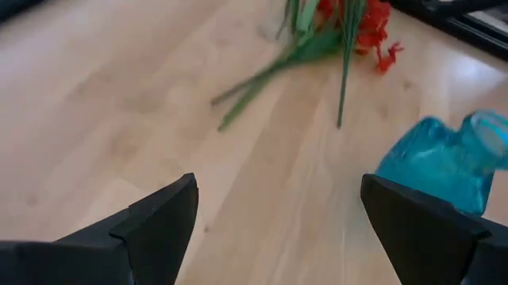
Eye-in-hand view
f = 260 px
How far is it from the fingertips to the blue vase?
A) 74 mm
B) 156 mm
B
